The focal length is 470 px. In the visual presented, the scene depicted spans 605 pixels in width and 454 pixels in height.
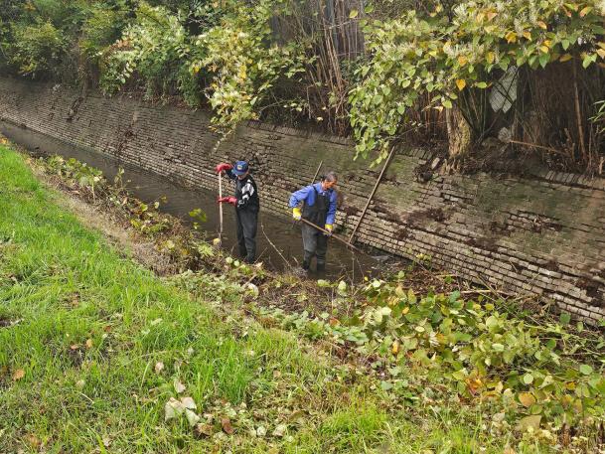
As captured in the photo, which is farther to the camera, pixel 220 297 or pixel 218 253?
pixel 218 253

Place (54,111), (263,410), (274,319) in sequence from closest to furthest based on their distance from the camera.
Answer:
(263,410), (274,319), (54,111)

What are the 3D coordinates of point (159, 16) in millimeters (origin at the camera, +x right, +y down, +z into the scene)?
(-3659, -5386, 12098)

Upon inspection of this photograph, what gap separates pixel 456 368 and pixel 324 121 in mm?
7326

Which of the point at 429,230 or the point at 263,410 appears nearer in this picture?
the point at 263,410

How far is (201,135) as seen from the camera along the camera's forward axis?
1363 centimetres

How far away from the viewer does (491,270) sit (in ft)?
21.8

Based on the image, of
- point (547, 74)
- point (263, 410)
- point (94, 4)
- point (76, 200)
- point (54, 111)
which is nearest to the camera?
point (263, 410)

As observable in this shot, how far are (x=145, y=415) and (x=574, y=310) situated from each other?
5.02 m

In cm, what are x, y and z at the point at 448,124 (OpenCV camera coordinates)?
(235, -165, 763)

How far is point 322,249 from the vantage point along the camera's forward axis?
764cm

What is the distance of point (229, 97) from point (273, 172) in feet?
6.67

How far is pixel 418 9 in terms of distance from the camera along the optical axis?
7033mm

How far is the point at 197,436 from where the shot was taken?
2.96 m

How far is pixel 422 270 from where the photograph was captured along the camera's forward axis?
729 cm

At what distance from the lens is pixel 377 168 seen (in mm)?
8939

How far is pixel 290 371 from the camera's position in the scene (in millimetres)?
3685

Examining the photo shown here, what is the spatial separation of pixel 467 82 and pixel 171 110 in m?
11.5

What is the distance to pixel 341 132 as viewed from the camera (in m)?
9.97

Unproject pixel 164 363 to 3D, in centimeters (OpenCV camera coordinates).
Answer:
(-103, 102, 354)

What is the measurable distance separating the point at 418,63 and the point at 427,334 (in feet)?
10.4

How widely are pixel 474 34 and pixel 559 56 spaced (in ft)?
3.51

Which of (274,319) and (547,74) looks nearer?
(274,319)
